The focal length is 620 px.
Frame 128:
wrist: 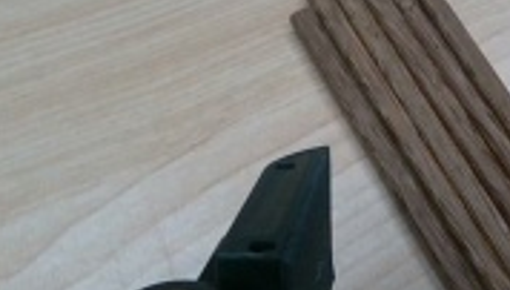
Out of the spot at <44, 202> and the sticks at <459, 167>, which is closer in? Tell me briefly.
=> That's the sticks at <459, 167>.
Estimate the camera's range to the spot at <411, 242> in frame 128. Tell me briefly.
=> It's 14.9 centimetres away.
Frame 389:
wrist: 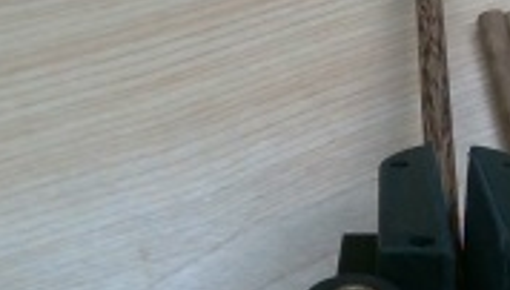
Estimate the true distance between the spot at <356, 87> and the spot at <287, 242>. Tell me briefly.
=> ~4.3 centimetres
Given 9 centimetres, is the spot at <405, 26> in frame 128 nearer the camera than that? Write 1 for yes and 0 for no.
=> 0
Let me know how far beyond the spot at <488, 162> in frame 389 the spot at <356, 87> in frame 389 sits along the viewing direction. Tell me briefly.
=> 6.0 centimetres, approximately.
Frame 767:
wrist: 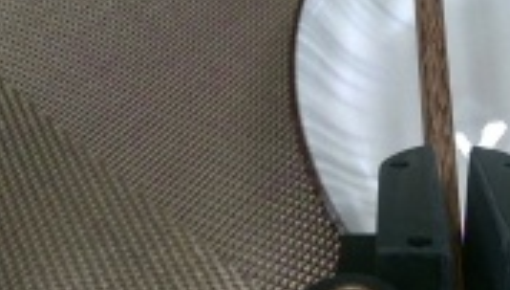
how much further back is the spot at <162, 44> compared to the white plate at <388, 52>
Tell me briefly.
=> It's 3.6 centimetres farther away.
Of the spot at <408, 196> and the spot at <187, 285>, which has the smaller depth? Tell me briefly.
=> Closer: the spot at <408, 196>
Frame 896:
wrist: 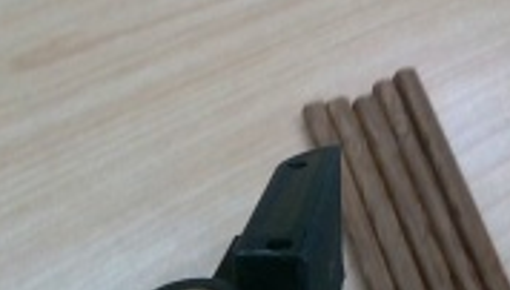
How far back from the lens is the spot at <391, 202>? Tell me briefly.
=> I'd estimate 16.2 centimetres.
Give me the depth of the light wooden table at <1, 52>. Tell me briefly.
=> Approximately 20.9 centimetres.
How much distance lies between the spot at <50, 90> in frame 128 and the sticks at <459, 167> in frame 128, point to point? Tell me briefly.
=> approx 11.9 centimetres
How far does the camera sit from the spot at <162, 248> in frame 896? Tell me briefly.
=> 16.7 centimetres from the camera.
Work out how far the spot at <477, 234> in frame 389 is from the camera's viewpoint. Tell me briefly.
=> I'd estimate 8.8 centimetres.
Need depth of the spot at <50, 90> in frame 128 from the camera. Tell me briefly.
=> Looks like 19.7 centimetres.
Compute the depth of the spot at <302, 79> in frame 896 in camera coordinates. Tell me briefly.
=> I'd say 19.2 centimetres.
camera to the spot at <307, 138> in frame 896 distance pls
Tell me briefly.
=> Roughly 18.0 centimetres.
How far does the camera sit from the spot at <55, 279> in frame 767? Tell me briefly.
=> 15.8 centimetres, roughly.
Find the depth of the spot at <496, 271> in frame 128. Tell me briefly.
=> Close to 13.7 centimetres.
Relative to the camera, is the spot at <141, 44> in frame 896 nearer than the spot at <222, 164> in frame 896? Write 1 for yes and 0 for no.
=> 0
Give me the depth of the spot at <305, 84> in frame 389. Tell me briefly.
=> 15.7 centimetres from the camera.
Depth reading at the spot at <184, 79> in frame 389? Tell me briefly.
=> I'd say 16.3 centimetres.
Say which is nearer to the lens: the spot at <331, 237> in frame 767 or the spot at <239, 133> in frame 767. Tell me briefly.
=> The spot at <331, 237> in frame 767 is closest.
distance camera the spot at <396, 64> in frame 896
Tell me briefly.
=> Approximately 19.1 centimetres.
